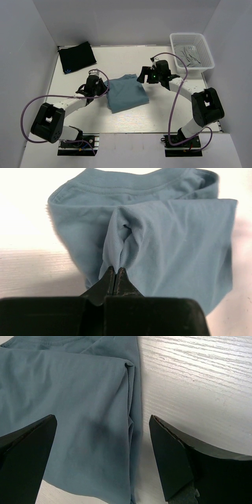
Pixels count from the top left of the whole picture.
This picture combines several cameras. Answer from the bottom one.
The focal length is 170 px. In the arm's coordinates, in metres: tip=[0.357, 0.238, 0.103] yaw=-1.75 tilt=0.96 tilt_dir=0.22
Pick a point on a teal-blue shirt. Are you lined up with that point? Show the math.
Teal-blue shirt: at (65, 397)
Going straight down, the gripper lands at: (127, 413)
Offset right in the picture: about -0.085 m
Offset up in the picture: about 0.016 m
Picture right, in the arm's axes = (cos(yaw), sin(yaw)) = (cos(-1.75), sin(-1.75)) = (-0.178, -0.984)
Picture up, in the arm's axes = (-sin(yaw), cos(yaw)) = (0.984, -0.178)
Move = offset right * picture right + offset up * picture up = -0.085 * (-0.178, -0.984) + 0.016 * (0.984, -0.178) = (0.031, 0.081) m
New position = tip + move = (0.357, 0.238) + (0.031, 0.081) = (0.388, 0.319) m
Length of the move = sqrt(0.031^2 + 0.081^2) = 0.087 m
Lined up (within 0.02 m)? 0.087 >= 0.02, so no
